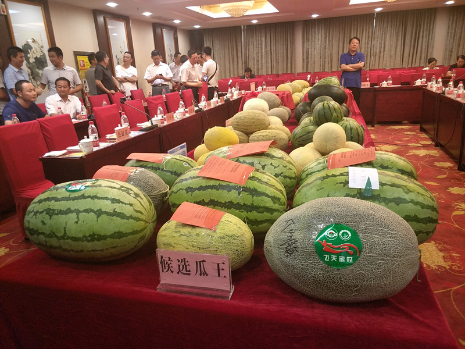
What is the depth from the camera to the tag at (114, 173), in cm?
126.1
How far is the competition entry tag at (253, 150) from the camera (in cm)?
120.8
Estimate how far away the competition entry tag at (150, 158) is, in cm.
136.6
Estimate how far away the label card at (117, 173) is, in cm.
126.1
